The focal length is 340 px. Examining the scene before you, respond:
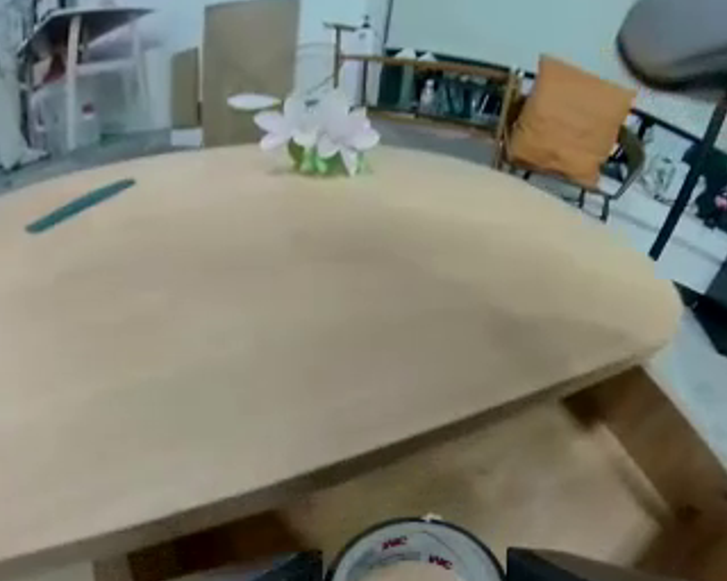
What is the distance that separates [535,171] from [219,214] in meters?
1.14

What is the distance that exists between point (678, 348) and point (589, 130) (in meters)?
0.89

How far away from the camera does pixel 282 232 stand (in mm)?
215

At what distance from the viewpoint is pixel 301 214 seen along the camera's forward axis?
9.66 inches

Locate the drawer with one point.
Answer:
(657, 466)

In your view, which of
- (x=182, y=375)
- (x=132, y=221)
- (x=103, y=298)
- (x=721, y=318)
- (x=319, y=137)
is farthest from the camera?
(x=721, y=318)

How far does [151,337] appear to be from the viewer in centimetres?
12.4

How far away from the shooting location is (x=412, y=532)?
8.4cm

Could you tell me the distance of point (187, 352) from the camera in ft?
0.38

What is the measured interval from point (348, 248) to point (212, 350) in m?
0.10

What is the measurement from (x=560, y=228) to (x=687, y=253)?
157.4 cm

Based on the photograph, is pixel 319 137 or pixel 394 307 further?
pixel 319 137

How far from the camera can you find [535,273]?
0.20 meters

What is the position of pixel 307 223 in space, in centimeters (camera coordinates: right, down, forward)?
(-3.6, -4.4, 23.1)

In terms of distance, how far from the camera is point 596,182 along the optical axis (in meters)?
1.16

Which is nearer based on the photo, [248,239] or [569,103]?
[248,239]

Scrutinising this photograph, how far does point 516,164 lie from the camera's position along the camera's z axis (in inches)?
44.91

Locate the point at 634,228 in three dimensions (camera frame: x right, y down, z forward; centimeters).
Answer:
(119.7, -35.5, 132.4)
